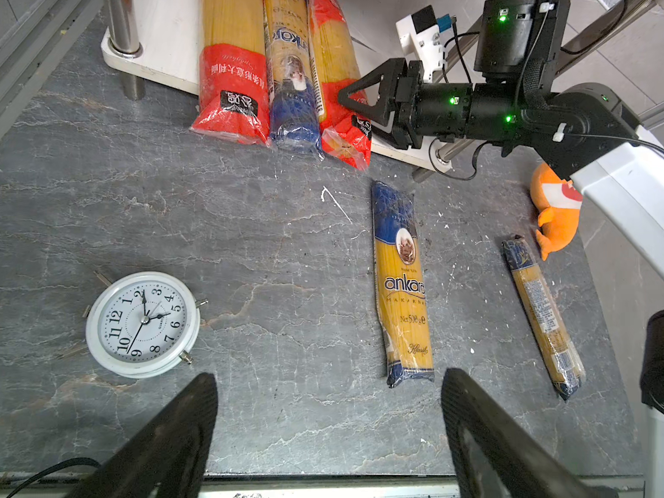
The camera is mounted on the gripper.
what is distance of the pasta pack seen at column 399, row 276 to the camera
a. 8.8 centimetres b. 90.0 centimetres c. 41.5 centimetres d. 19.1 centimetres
c. 41.5 centimetres
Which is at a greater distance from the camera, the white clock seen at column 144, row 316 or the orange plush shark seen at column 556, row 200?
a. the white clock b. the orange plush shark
b. the orange plush shark
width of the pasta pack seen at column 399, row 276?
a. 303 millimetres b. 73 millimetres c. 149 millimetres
b. 73 millimetres
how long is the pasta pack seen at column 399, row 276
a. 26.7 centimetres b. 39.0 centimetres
a. 26.7 centimetres
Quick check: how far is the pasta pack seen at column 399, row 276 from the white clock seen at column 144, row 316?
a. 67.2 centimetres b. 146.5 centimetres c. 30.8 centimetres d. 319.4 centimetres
c. 30.8 centimetres
